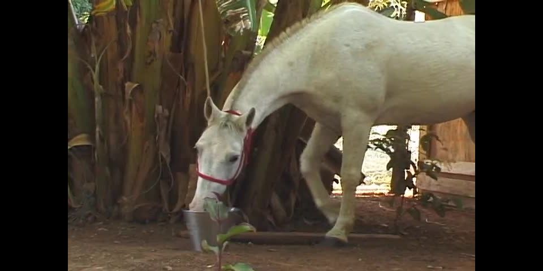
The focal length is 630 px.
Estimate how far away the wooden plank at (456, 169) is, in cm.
624.6
